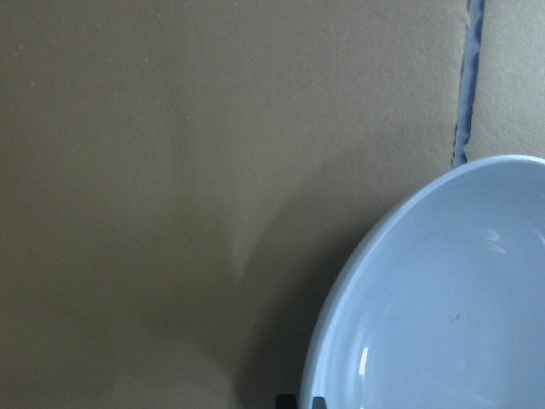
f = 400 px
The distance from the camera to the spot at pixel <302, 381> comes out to 168 mm.
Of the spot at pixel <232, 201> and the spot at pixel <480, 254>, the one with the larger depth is the spot at pixel <480, 254>.
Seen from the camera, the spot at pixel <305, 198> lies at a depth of 159 mm.
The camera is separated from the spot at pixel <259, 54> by 144 mm.
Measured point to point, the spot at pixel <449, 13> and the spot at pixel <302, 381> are 174 mm apart.
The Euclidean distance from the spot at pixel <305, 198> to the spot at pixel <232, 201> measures 31 mm.
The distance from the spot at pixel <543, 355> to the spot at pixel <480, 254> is 69 mm.
